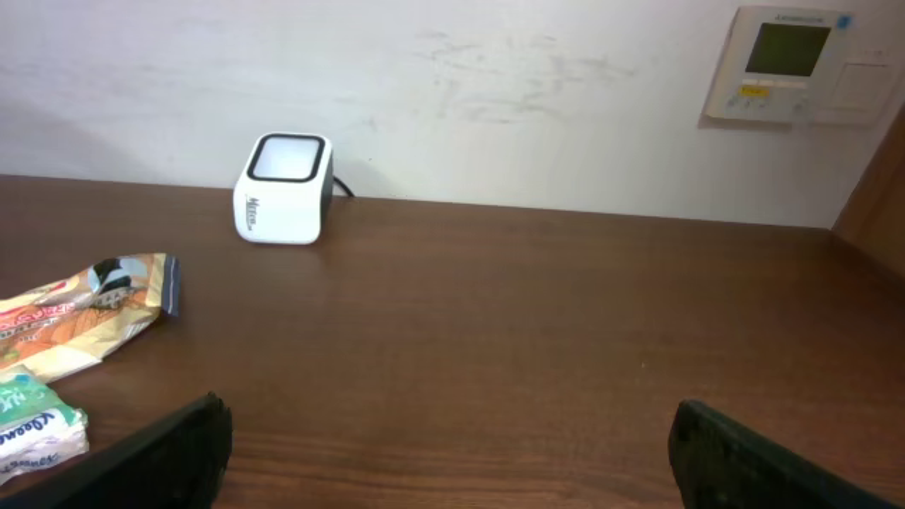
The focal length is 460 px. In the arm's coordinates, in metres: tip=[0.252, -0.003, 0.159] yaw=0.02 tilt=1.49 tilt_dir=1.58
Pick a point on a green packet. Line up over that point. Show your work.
Green packet: pixel (30, 398)
Spot straight below the gripper: below the picture
Offset right in the picture ≈ -0.229 m
Offset up in the picture ≈ 0.119 m
Picture right, in the arm's axes = (cos(yaw), sin(yaw)) = (cos(0.02), sin(0.02)) = (1.000, 0.020)
Picture up, in the arm's axes = (-sin(yaw), cos(yaw)) = (-0.020, 1.000)
Move = offset right × picture right + offset up × picture up = -0.229 × (1.000, 0.020) + 0.119 × (-0.020, 1.000) = (-0.231, 0.114) m
Goal = tip + move = (0.252, -0.003) + (-0.231, 0.114) = (0.021, 0.111) m
Distance to move = √((-0.231)² + 0.114²) = 0.258 m
Already lined up (within 0.02 m)? 0.258 ≥ 0.02, so no
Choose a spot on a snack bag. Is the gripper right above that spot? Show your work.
Snack bag: pixel (71, 320)
Spot straight below the gripper: below the picture
Offset right in the picture ≈ -0.262 m
Offset up in the picture ≈ 0.194 m
Picture right, in the arm's axes = (cos(yaw), sin(yaw)) = (cos(0.02), sin(0.02)) = (1.000, 0.020)
Picture up, in the arm's axes = (-sin(yaw), cos(yaw)) = (-0.020, 1.000)
Move = offset right × picture right + offset up × picture up = -0.262 × (1.000, 0.020) + 0.194 × (-0.020, 1.000) = (-0.266, 0.189) m
Goal = tip + move = (0.252, -0.003) + (-0.266, 0.189) = (-0.014, 0.186) m
Distance to move = √((-0.266)² + 0.189²) = 0.326 m
Lined up (within 0.02 m)? 0.326 ≥ 0.02, so no
